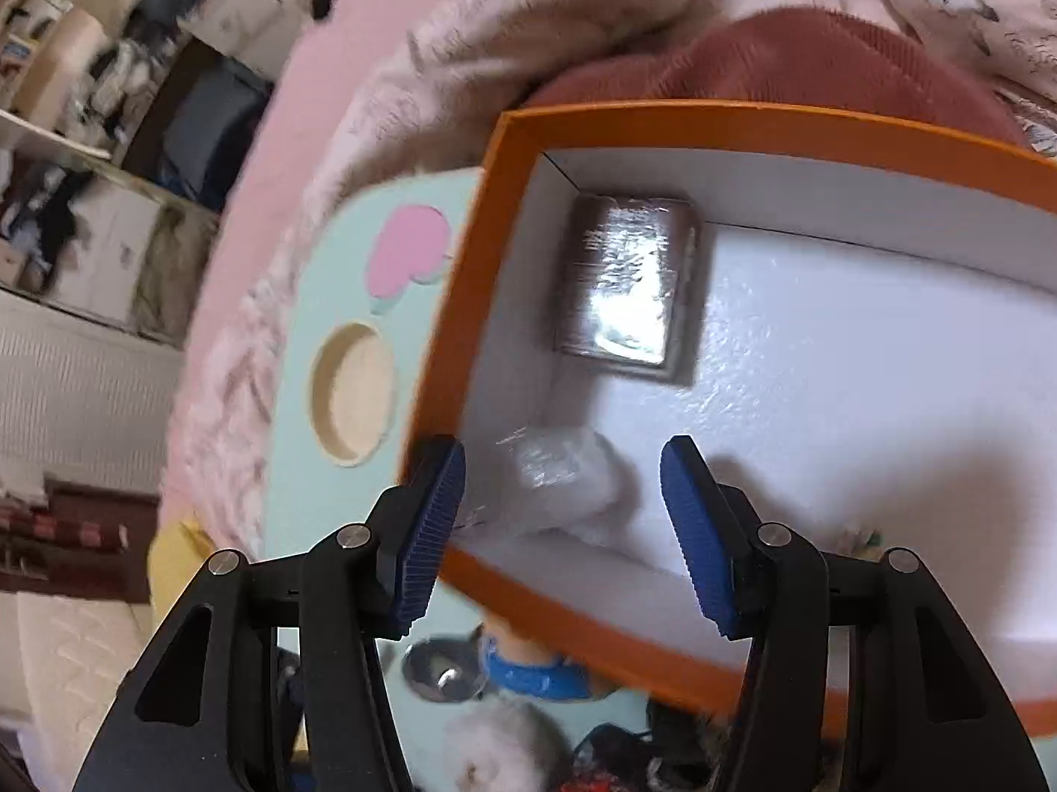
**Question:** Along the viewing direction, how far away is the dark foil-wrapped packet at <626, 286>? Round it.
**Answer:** 15cm

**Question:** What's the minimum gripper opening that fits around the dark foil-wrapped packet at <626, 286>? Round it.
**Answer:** 5cm

